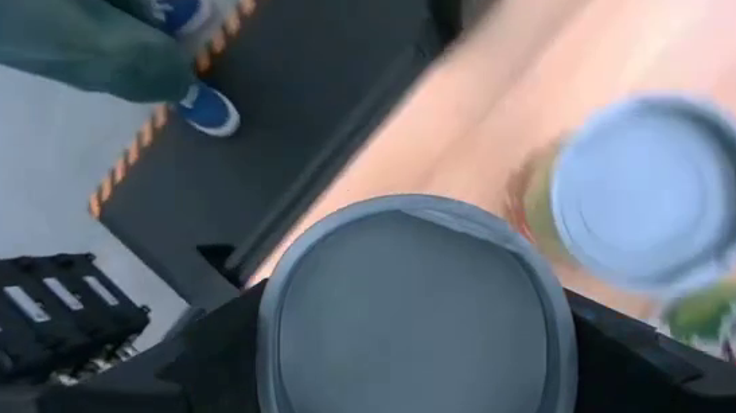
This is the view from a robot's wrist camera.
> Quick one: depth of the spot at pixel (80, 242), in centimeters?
120.2 centimeters
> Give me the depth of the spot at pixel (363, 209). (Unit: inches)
3.4 inches
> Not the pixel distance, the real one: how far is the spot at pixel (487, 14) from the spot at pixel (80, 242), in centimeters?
130.4 centimeters
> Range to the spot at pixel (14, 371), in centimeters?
32.9 centimeters
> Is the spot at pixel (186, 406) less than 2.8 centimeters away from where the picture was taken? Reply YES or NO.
NO
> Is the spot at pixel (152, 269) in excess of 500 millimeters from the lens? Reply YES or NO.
YES
